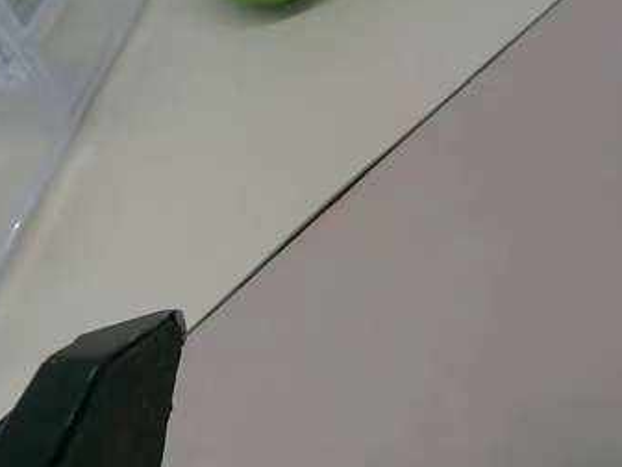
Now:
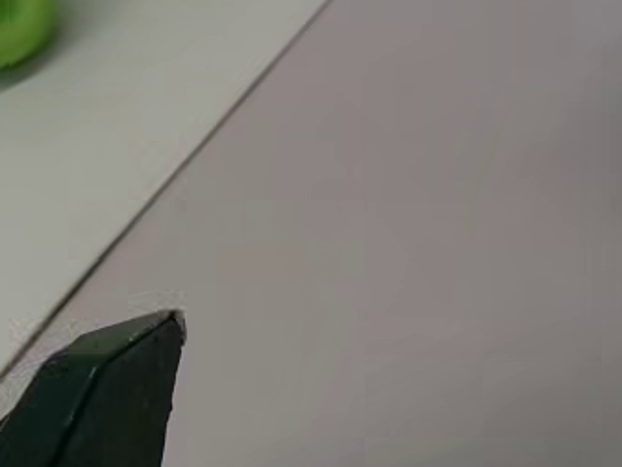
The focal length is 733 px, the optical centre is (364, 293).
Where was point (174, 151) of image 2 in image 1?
[432, 95]
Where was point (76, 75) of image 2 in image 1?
[347, 15]
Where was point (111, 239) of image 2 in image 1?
[365, 167]
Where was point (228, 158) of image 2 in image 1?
[483, 109]
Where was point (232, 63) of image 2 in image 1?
[496, 22]
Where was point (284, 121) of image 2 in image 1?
[541, 82]
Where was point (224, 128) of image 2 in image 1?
[482, 81]
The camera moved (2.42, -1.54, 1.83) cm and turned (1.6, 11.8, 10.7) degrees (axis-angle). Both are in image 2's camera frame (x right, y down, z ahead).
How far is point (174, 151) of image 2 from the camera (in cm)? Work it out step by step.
Match in image 1: (432, 95)
Lens distortion: small
With the camera's turn undone = (432, 95) rotated by (-1.6, -11.8, -10.7) degrees = (245, 120)
Disparity in x = 245 − 174 = 71 px
Pixels from centre = 245 − 364 = -119 px
Depth = (focal length × move right − pixels from centre × move ahead) / disparity = (733 × 2.42 − (-119) × 1.83) / 71 = (1773.86 − (-217.77)) / 71 = 1991.63 / 71 = 28.1 cm
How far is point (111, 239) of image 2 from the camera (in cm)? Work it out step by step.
Match in image 1: (365, 167)
Lens distortion: small
With the camera's turn undone = (365, 167) rotated by (-1.6, -11.8, -10.7) degrees = (191, 201)
Disparity in x = 191 − 111 = 80 px
Pixels from centre = 191 − 364 = -173 px
Depth = (focal length × move right − pixels from centre × move ahead) / disparity = (733 × 2.42 − (-173) × 1.83) / 80 = (1773.86 − (-316.59)) / 80 = 2090.45 / 80 = 26.1 cm
